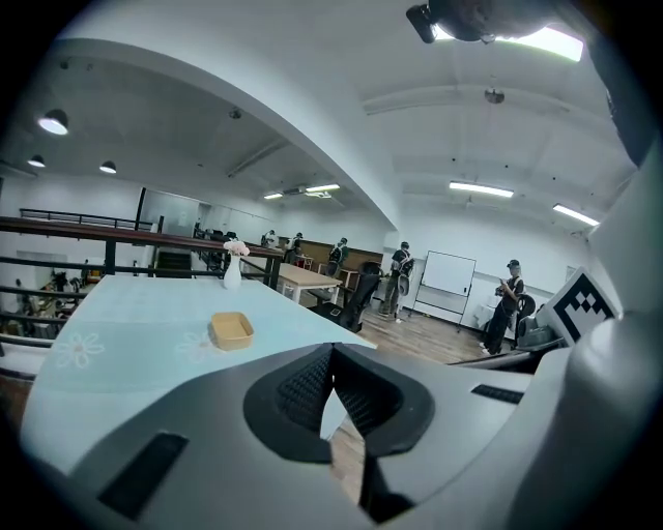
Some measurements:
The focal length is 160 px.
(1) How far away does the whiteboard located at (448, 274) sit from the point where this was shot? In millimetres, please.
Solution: 3514 millimetres
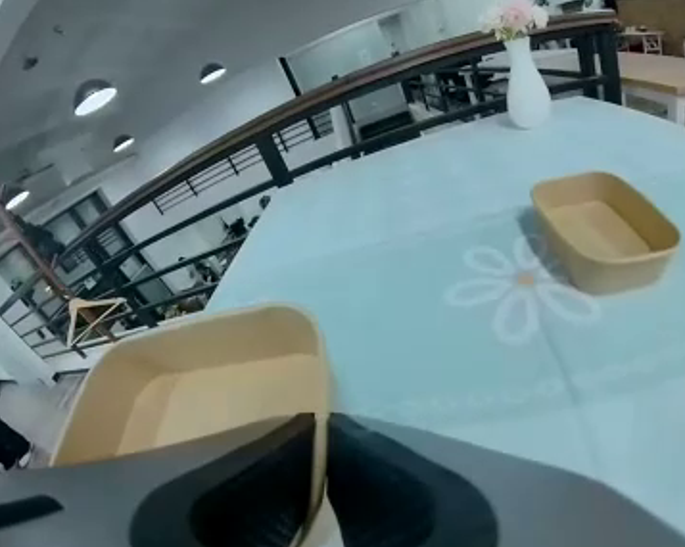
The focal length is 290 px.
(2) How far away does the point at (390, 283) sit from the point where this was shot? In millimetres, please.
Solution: 351 millimetres
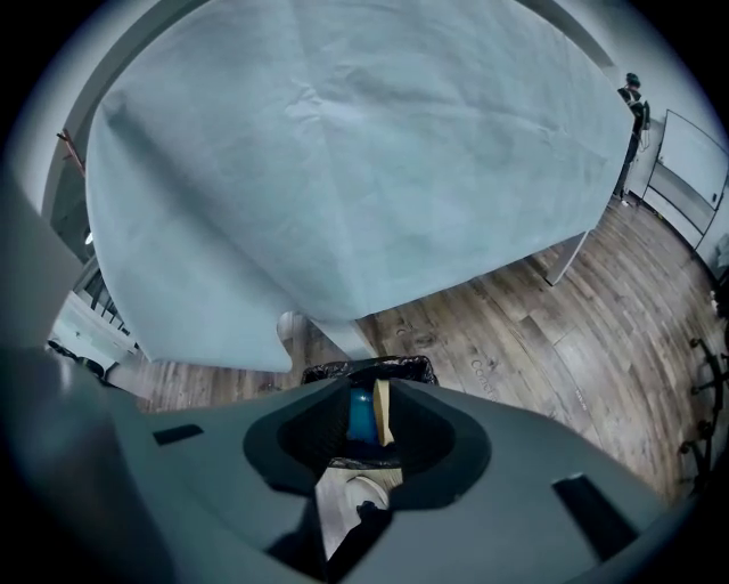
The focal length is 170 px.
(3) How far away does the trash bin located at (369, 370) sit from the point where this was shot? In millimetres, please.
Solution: 330 millimetres
